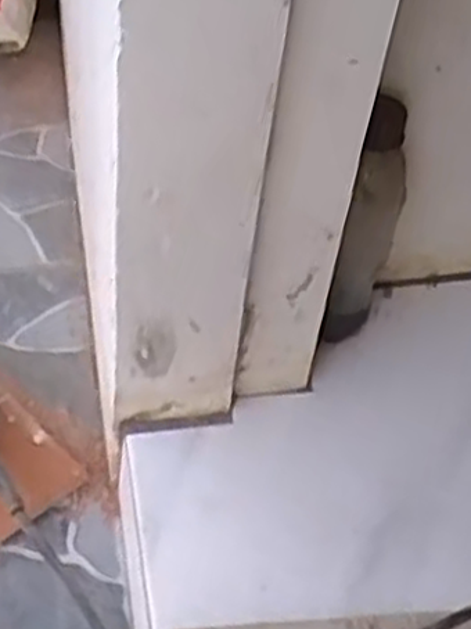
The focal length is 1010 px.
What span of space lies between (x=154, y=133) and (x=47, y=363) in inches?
13.36

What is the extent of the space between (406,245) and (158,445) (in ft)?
0.790

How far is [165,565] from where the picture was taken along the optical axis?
59.4 cm

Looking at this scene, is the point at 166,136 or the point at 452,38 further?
the point at 452,38

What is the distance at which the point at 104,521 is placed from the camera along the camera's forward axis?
0.694 metres

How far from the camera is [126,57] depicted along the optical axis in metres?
0.433

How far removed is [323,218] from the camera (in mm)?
563

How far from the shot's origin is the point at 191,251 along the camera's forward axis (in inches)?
21.34

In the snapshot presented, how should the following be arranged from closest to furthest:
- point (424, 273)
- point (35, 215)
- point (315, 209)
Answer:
point (315, 209)
point (424, 273)
point (35, 215)

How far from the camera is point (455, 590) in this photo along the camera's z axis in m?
0.609

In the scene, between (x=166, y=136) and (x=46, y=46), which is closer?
(x=166, y=136)

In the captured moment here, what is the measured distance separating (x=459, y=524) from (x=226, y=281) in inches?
8.25

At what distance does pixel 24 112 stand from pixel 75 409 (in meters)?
0.348

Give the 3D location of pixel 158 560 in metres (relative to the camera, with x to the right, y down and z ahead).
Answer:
(-0.045, 0.141, 0.595)

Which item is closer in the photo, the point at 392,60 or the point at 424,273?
the point at 392,60

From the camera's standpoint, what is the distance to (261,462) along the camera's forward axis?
25.31 inches

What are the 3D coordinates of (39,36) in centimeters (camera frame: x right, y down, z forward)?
(-20.6, -29.3, 103.4)

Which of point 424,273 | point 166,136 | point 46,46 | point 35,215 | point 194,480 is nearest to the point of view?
point 166,136

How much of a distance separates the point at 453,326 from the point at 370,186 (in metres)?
0.163

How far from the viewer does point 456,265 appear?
0.765 m

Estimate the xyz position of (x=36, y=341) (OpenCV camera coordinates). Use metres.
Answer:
(-0.156, 0.021, 0.789)

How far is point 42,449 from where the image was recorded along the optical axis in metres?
0.715

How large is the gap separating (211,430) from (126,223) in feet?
0.614
